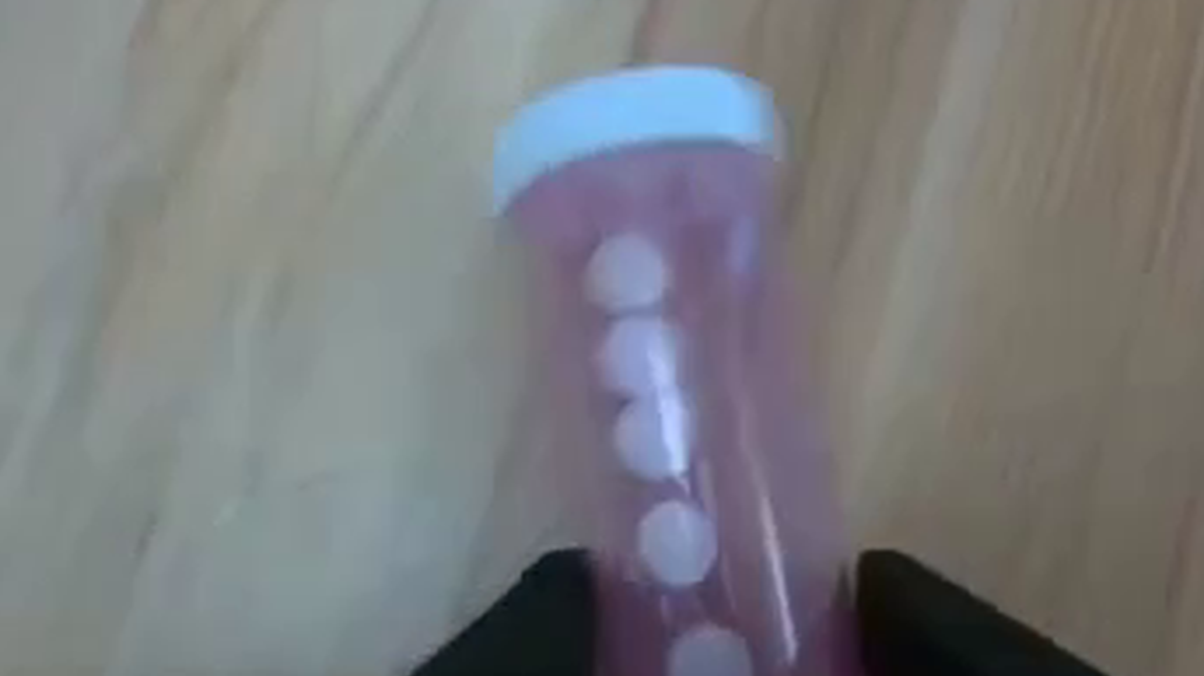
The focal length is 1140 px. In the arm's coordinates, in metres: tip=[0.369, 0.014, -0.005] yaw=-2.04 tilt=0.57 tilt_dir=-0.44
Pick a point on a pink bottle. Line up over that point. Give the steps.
Pink bottle: pixel (684, 488)
Where the gripper would land: (722, 608)
Offset right in the picture ≈ -0.004 m
Offset up in the picture ≈ 0.009 m
Picture right, in the arm's axes = (cos(yaw), sin(yaw)) = (cos(-2.04), sin(-2.04)) = (-0.452, -0.892)
Picture up, in the arm's axes = (-sin(yaw), cos(yaw)) = (0.892, -0.452)
Move = offset right × picture right + offset up × picture up = -0.004 × (-0.452, -0.892) + 0.009 × (0.892, -0.452) = (0.010, 0.000) m
New position = tip + move = (0.369, 0.014) + (0.010, 0.000) = (0.379, 0.014) m
Distance to move = √(0.010² + 0.000²) = 0.010 m
Already lined up (within 0.02 m)? 0.010 < 0.02, so yes
